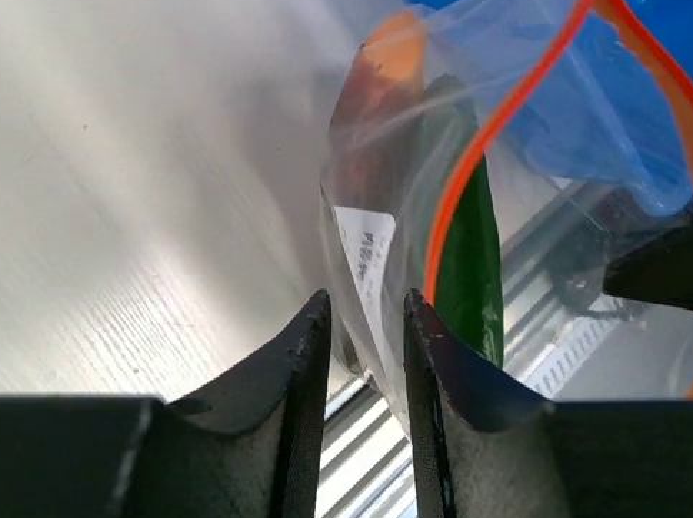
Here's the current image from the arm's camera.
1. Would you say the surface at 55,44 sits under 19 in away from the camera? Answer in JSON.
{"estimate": true}
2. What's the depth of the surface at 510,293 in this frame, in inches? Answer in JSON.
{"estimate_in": 19.0}
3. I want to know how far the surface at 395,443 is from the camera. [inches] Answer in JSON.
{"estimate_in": 17.1}
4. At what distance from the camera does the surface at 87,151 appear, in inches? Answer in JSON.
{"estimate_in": 12.3}
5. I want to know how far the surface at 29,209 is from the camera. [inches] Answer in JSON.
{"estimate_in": 11.9}
